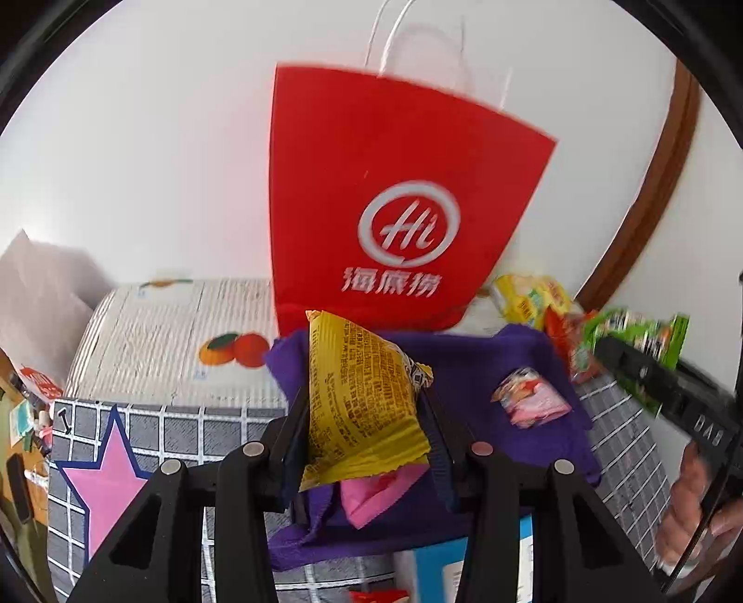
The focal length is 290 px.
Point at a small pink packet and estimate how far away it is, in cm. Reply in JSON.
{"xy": [524, 394], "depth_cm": 26.7}
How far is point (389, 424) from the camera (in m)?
0.088
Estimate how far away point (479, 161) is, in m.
0.178
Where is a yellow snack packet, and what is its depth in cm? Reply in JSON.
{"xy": [365, 384], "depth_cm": 9.6}
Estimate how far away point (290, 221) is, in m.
0.204
